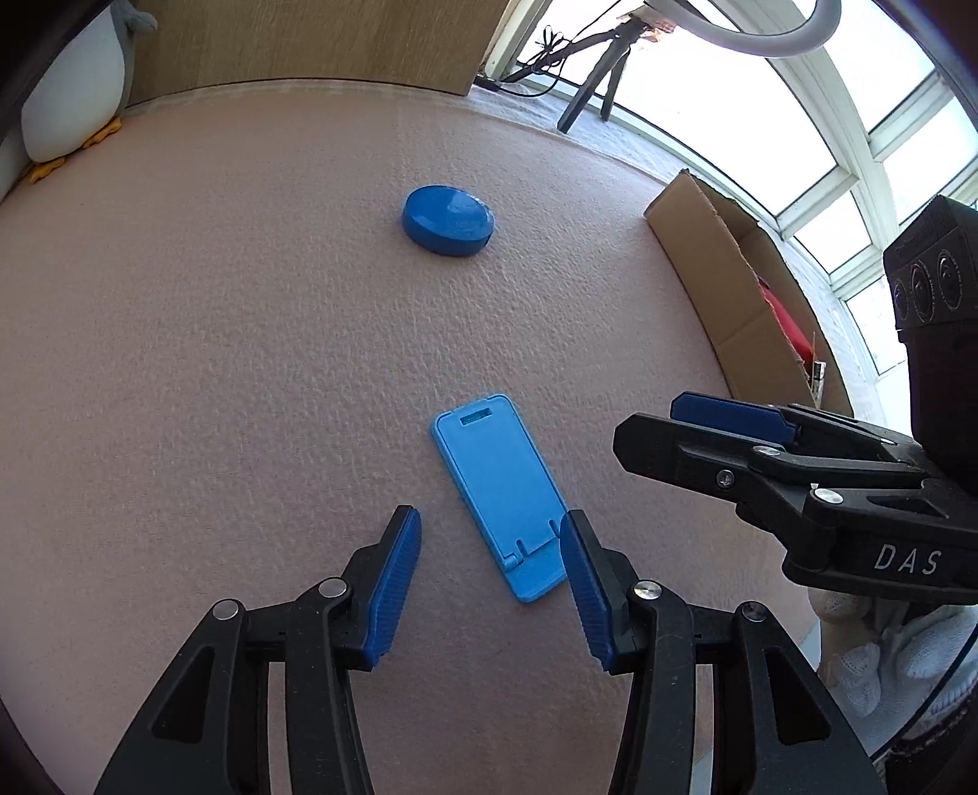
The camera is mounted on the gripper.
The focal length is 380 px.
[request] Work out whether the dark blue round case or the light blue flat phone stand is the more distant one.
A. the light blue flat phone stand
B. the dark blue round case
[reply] B
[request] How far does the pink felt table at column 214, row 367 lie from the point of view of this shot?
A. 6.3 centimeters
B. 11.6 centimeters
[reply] B
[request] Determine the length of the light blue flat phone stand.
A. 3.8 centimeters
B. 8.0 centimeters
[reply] B
